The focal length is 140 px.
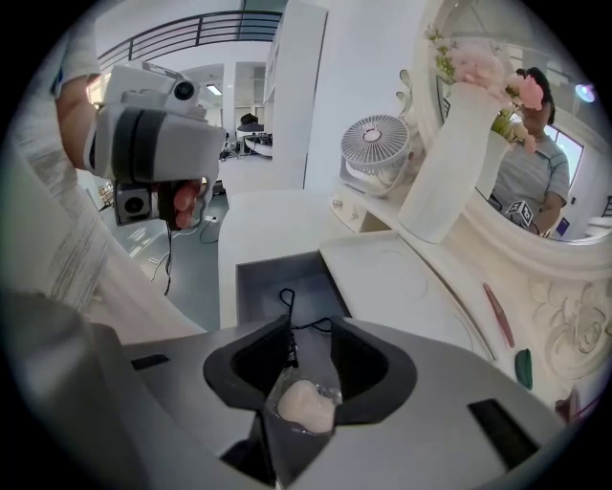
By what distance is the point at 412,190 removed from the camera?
191 mm

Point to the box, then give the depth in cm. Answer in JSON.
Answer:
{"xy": [276, 278], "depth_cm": 19.5}

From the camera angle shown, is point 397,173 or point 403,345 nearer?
point 403,345

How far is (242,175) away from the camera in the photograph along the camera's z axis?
925 mm

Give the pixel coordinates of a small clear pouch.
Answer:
(303, 408)

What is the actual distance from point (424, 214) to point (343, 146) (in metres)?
0.225

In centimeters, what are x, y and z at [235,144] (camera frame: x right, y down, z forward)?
(-66.3, -93.5, 106.8)

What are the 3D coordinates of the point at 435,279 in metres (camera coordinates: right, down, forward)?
(0.172, 0.045, 0.156)

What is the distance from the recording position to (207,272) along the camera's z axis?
110.6 centimetres

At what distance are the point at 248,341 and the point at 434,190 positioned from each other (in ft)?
0.872

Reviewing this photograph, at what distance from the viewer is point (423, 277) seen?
0.160 metres

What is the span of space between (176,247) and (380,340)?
75.20 inches

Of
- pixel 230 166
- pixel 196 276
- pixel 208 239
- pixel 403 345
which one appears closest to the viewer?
pixel 403 345

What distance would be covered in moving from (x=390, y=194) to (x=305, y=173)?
89.3 centimetres

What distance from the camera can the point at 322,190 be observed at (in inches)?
20.50

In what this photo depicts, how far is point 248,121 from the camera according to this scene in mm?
1849

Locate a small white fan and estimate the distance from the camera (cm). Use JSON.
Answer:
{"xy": [375, 143], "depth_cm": 23.9}

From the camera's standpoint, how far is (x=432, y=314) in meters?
0.124

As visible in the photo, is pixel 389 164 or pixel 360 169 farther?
pixel 360 169

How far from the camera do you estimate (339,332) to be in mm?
89
